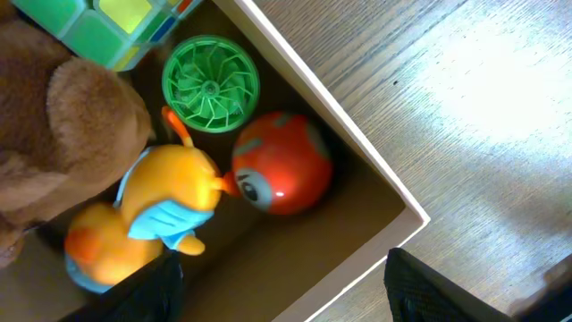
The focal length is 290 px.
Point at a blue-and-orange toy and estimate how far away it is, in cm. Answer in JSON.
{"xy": [172, 186], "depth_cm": 15.4}
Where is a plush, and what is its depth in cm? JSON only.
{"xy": [76, 124], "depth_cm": 10.3}
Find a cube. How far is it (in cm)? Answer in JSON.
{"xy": [110, 29], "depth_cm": 11.2}
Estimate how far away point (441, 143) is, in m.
0.223
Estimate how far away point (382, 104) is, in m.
0.204
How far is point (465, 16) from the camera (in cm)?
19.2
